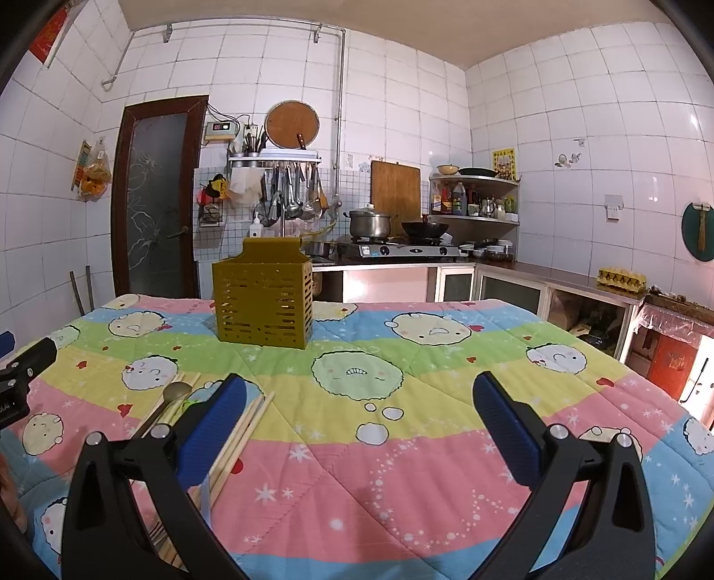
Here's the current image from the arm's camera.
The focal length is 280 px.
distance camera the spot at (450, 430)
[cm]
22.4
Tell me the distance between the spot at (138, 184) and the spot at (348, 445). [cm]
193.7
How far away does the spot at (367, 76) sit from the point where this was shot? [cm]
166.6
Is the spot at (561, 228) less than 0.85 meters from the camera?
no
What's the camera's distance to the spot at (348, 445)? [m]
0.211
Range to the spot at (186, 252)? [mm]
1487
